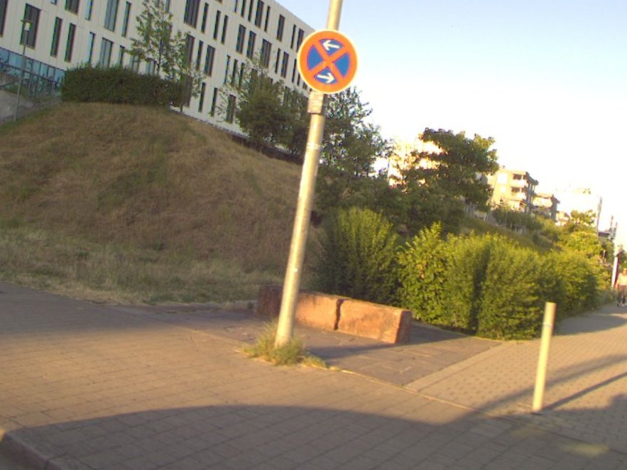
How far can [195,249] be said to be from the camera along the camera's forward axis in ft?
60.9

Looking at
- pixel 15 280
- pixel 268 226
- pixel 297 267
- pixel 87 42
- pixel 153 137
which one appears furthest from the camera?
pixel 87 42

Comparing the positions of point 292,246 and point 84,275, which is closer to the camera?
point 84,275

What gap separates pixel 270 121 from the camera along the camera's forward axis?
31.8 meters

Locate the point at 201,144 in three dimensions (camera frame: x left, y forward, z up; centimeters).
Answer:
(425, 2628, 330)

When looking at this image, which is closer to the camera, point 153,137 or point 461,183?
point 153,137

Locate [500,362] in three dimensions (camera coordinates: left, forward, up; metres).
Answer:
(-2.20, 8.37, -1.44)

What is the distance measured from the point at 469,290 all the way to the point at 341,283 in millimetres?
2129

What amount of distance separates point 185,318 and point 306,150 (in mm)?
28396

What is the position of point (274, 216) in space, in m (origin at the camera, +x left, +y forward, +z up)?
(1.15, 20.49, 0.54)

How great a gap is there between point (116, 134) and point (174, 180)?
18.5ft

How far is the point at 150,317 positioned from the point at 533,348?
5.53 metres

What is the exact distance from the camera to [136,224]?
2008cm

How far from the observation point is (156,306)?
892 cm

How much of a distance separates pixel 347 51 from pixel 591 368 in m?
5.19

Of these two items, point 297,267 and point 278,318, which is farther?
point 297,267

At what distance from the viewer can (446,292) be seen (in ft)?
36.6

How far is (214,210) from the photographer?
2107cm

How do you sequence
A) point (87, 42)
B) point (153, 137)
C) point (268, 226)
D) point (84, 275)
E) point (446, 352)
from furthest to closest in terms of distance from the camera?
point (87, 42)
point (153, 137)
point (268, 226)
point (84, 275)
point (446, 352)

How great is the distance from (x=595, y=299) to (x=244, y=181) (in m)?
12.5

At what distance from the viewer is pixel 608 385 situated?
786cm

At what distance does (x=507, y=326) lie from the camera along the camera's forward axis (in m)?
11.0

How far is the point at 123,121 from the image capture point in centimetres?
2834
